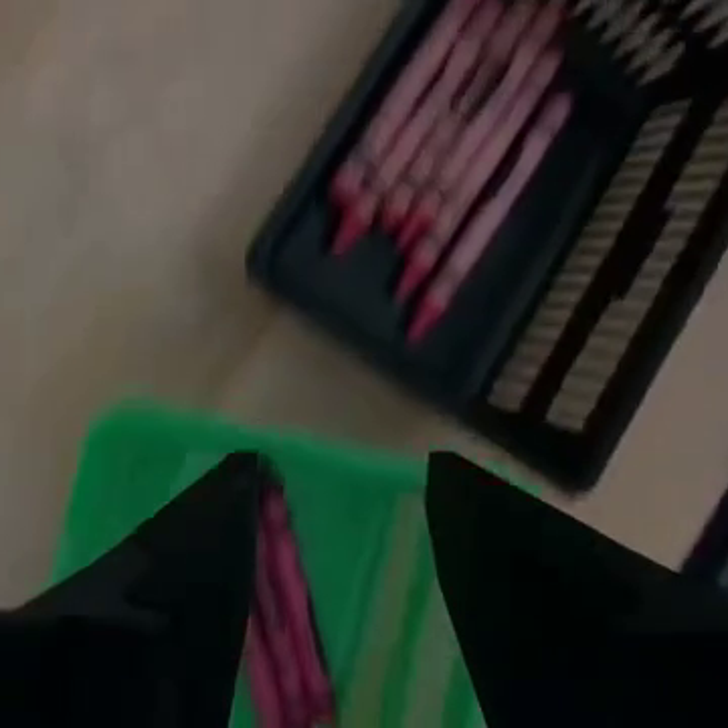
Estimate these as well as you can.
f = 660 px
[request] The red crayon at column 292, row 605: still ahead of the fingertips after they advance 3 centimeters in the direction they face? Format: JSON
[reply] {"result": true}
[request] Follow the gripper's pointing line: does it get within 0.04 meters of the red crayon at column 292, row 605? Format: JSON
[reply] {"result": false}
